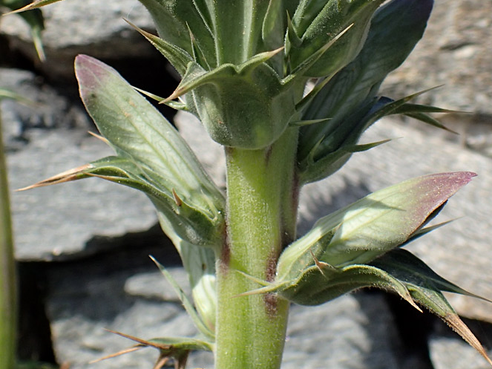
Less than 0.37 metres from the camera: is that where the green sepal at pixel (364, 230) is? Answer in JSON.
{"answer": true}
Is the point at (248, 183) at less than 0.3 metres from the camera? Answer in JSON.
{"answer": true}
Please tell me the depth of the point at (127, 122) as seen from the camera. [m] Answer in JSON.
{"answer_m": 0.171}
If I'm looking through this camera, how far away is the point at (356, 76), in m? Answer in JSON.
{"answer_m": 0.171}
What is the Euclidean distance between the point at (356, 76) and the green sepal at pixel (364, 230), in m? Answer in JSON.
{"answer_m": 0.032}
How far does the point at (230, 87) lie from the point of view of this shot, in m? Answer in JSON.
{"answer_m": 0.151}
